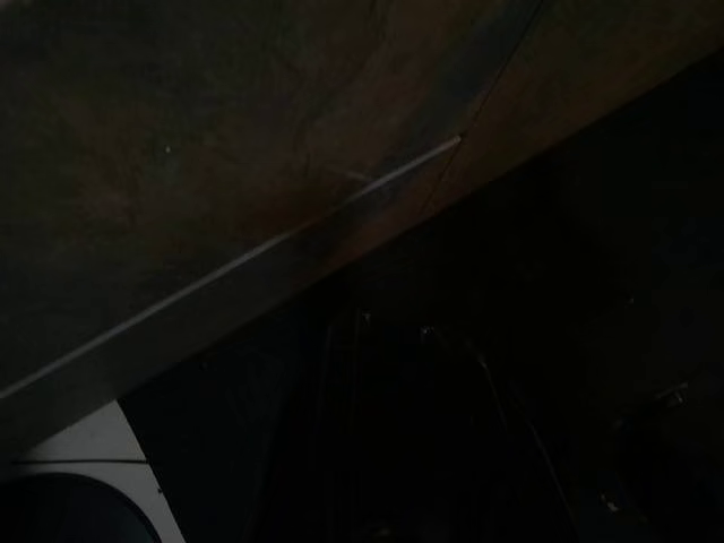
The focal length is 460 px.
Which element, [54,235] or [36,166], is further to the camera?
[54,235]

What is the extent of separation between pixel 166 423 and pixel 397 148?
1.642 ft

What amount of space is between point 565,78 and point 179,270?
14.04 inches

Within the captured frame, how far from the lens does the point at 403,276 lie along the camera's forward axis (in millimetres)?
655

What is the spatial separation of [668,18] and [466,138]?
0.223 meters

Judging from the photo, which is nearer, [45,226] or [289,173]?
[45,226]

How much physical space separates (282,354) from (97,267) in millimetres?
416

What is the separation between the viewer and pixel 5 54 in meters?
0.108

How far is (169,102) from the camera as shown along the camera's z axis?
0.504ft

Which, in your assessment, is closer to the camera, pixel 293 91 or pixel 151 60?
pixel 151 60

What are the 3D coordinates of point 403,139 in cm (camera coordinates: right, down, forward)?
(2.5, -8.8, 31.0)

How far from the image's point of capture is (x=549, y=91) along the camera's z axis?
410 mm

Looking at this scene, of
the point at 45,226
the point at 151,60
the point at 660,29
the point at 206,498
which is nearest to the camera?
the point at 151,60

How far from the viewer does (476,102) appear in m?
0.327

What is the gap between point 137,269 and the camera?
0.856 feet

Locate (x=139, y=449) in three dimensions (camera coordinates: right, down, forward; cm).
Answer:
(-30.1, 23.8, 60.3)

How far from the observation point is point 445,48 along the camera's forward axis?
0.228 metres

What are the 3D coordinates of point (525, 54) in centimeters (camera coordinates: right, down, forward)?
(10.4, -14.1, 29.9)

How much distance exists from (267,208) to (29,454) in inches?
21.96

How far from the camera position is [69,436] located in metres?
0.598

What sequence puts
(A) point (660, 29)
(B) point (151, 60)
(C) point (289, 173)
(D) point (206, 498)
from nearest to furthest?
(B) point (151, 60) → (C) point (289, 173) → (A) point (660, 29) → (D) point (206, 498)

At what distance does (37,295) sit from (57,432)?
1.401ft

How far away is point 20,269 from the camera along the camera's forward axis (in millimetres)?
196
